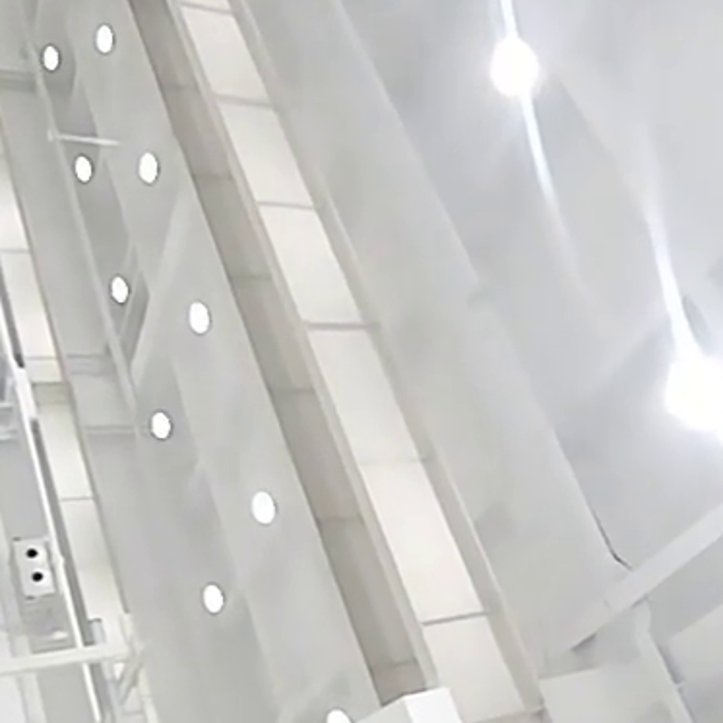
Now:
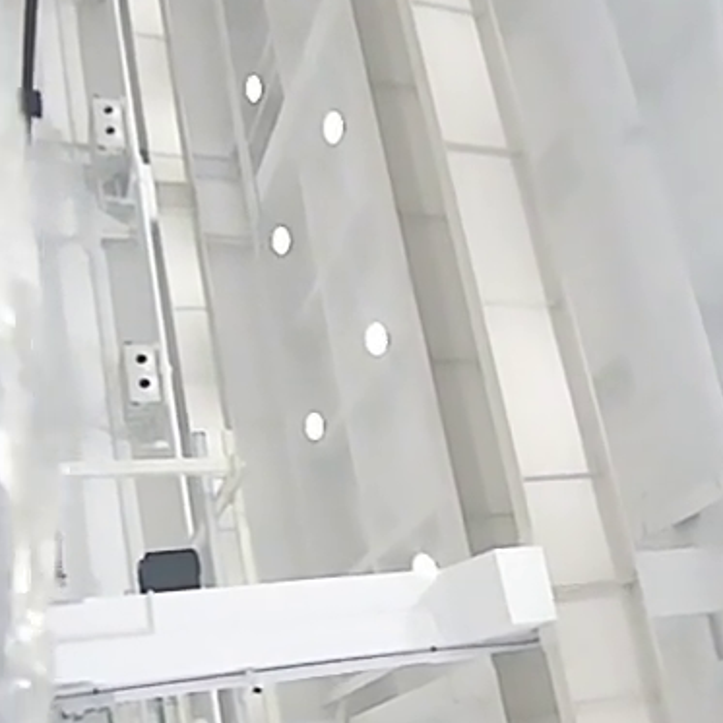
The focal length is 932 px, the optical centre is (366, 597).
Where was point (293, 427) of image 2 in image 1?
[192, 602]
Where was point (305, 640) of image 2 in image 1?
out of view
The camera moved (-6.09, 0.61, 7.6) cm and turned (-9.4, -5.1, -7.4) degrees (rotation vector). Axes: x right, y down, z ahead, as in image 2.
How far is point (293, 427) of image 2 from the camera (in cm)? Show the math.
In image 1: (192, 602)
Lens distortion: small
With the camera's turn undone = (192, 602) rotated by (9.4, 5.1, 7.4) degrees = (285, 432)
Disparity in x = 285 - 293 = -8 px, too small to triangulate
Depth ~ 759.6 cm
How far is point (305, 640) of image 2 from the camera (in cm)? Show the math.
In image 1: out of view, so can't triangulate
Depth ~ 583.8 cm
